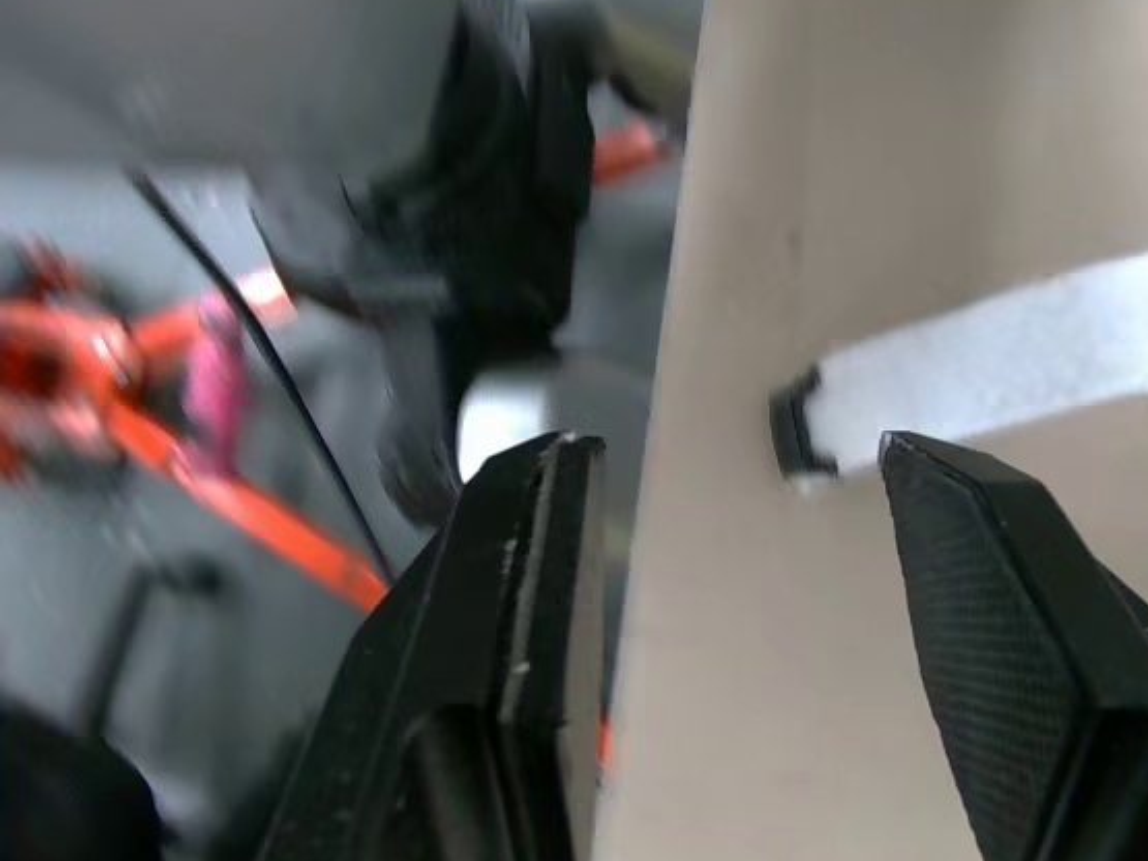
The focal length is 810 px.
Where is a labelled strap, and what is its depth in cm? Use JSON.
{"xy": [1064, 321], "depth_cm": 16.8}
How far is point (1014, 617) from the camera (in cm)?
6.7
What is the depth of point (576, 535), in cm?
7.2
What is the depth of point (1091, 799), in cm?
6.1
